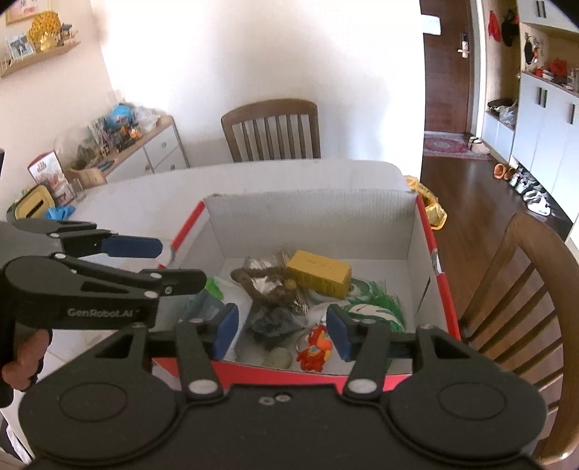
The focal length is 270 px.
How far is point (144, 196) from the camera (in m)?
0.65
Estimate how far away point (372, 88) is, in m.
1.03
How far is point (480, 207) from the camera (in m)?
1.52
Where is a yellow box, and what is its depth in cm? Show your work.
Pixel: (328, 276)
Endpoints: (287, 265), (350, 282)
Size in the image = sqrt((350 - 287)^2 + (282 - 265)^2) = 65 px
Real size: about 7.6 cm
Depth = focal length * real size / size in the image = 270 * 7.6 / 65 = 31.6 cm
